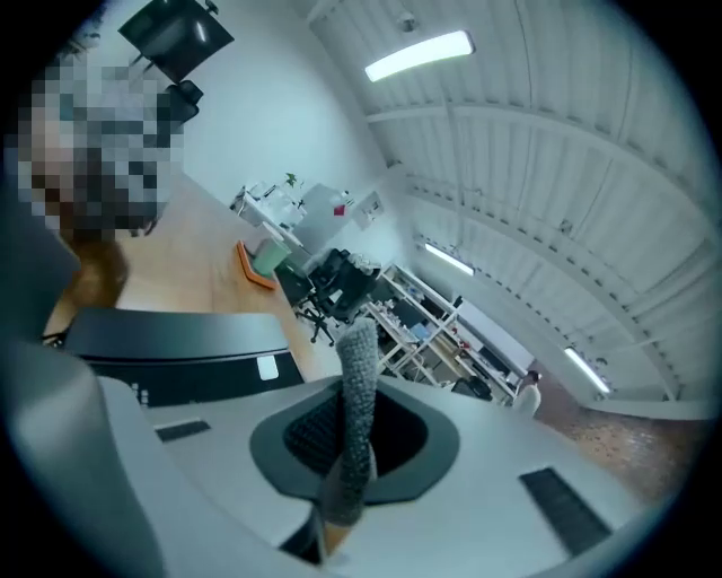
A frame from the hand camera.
Can you see the cloth? Return a boolean. true
Looking at this photo, what's the depth of the point at column 307, row 264 in metres? Tell me briefly. 2.66 m or so.
